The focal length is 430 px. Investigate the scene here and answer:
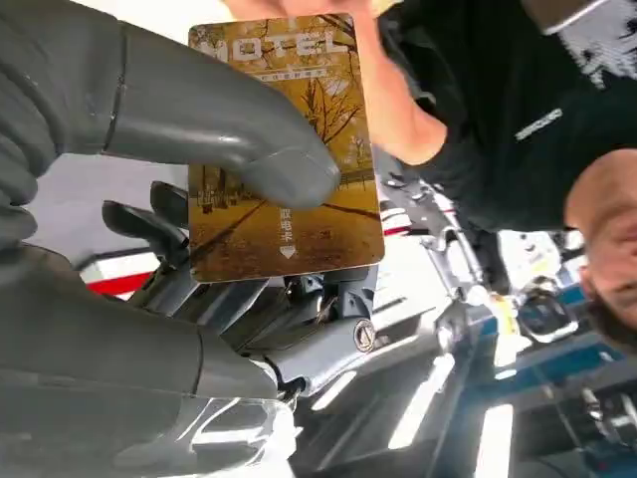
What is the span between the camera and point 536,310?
6.529 ft

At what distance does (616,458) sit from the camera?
1823 millimetres

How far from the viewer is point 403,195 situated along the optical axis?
6.707 feet

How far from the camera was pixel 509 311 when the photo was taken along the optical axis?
2.00 metres

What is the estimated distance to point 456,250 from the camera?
6.432 ft

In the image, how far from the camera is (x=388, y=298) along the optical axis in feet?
22.72

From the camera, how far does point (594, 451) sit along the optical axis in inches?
74.69

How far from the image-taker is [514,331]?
2.00 metres

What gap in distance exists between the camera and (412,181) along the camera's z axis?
2036mm
